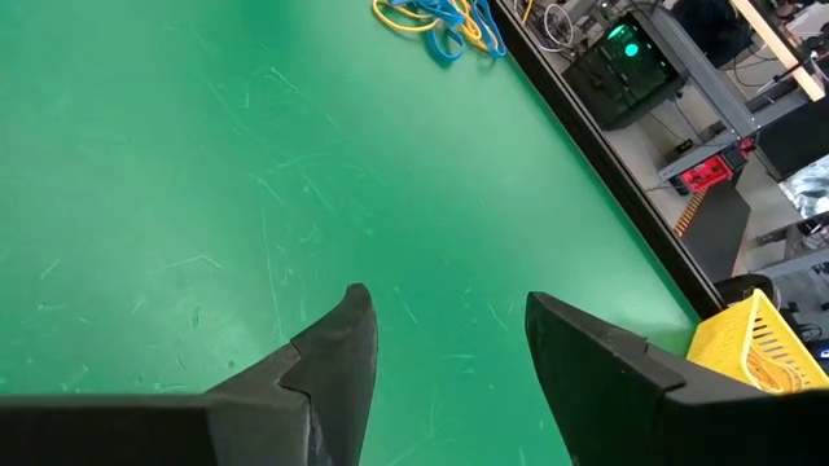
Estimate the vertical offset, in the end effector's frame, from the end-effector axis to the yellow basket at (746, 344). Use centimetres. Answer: down by 11.7 cm
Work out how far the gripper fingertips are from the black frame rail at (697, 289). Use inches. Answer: about 14.7 in
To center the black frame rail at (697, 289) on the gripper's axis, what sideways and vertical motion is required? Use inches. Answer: right by 9.6 in / down by 5.1 in
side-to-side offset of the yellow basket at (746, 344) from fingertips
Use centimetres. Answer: right by 21.3 cm
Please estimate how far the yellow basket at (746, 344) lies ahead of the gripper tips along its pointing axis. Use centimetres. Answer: about 14.6 cm
